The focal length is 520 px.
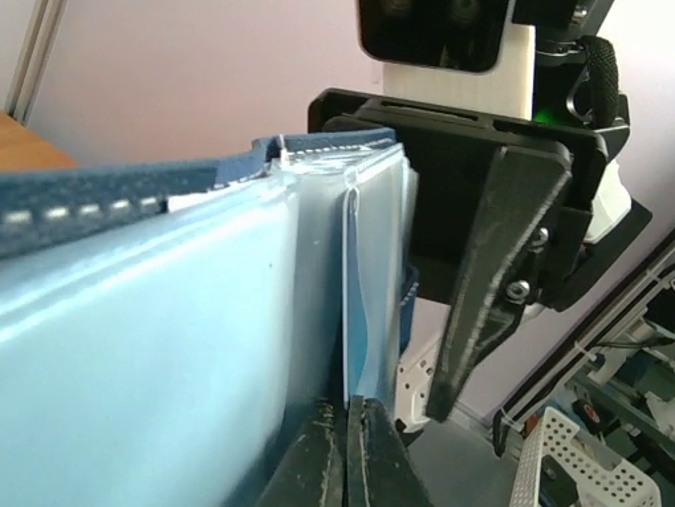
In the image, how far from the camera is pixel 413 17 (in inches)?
5.58

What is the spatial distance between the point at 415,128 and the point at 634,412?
1367 mm

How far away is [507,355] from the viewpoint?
0.859 m

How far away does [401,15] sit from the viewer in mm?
142

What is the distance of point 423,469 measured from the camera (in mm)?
741

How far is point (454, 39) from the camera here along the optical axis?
144 mm

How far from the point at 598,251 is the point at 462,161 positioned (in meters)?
0.350

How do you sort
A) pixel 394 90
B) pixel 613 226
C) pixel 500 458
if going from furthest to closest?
pixel 500 458, pixel 613 226, pixel 394 90

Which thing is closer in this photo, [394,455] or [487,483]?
[394,455]

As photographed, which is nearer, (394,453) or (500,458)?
(394,453)

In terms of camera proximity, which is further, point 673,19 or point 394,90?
point 673,19

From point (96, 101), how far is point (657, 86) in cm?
85.4

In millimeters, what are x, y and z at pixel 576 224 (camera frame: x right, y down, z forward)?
(83, -10, 179)

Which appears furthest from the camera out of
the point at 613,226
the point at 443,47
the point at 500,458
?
the point at 500,458

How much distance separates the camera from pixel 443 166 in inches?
6.60

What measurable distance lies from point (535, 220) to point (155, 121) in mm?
829

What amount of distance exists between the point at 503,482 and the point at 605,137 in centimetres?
69.5

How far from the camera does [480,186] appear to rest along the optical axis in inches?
6.60

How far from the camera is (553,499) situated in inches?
31.33

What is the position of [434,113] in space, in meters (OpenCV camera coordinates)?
(0.033, -0.047, 0.174)

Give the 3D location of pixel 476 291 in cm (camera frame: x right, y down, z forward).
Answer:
(3.4, 0.9, 12.7)

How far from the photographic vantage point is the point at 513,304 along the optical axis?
16.6cm
